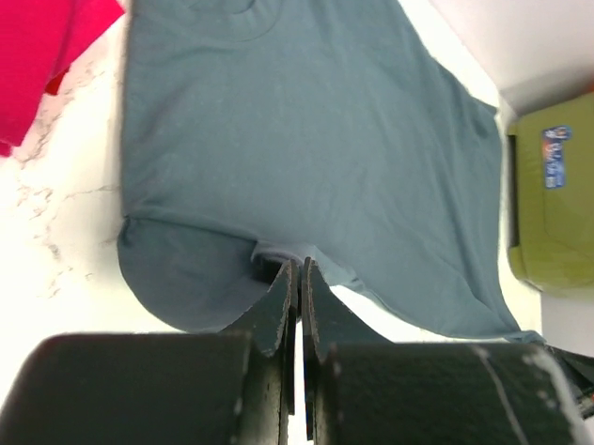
How much distance separates the camera from pixel (x=172, y=296) in centimeters?
Answer: 25.3
Pixel (x=384, y=292) — depth in centimeters?
Answer: 41.2
Estimate depth: pixel (x=512, y=153). (Unit: centimeters)
Answer: 73.4
